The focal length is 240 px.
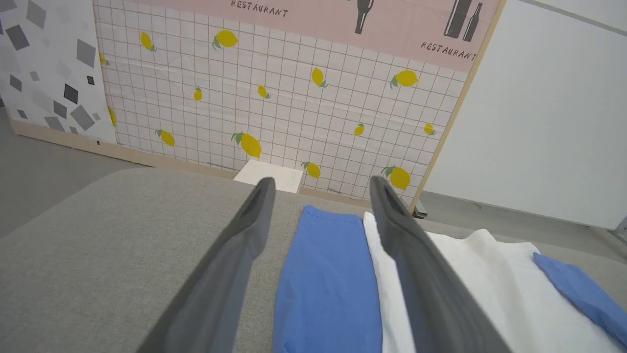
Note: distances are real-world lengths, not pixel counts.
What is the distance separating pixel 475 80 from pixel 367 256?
95.1cm

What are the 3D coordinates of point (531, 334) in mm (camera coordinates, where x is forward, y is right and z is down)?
(264, 257, 195)

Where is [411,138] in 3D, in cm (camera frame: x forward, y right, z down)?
(87.2, 36.0, -10.6)

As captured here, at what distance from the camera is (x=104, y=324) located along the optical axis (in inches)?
8.15

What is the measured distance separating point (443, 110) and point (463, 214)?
65.4cm

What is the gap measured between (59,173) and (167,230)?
3.343 ft

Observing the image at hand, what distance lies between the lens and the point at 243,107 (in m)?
0.89

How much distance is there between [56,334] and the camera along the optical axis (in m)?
0.19

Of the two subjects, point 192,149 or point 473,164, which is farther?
point 473,164

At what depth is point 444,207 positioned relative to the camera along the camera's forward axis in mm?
1222

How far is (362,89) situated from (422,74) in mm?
196

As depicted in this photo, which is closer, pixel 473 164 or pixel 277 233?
pixel 277 233

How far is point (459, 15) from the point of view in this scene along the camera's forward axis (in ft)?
2.29

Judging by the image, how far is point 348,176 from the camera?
0.97 m

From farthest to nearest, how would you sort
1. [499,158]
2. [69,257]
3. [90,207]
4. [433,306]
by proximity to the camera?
[499,158]
[90,207]
[69,257]
[433,306]

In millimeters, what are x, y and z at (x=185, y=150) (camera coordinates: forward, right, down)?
(1000, -526, -73)

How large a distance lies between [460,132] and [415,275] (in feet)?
3.73

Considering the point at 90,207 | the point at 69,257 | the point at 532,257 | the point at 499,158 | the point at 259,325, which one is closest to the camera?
the point at 259,325

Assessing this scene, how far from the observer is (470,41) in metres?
0.72

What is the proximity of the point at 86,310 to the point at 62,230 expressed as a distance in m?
0.14

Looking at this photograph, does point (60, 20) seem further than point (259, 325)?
Yes

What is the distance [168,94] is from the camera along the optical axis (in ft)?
2.93

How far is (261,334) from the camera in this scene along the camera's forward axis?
224 millimetres
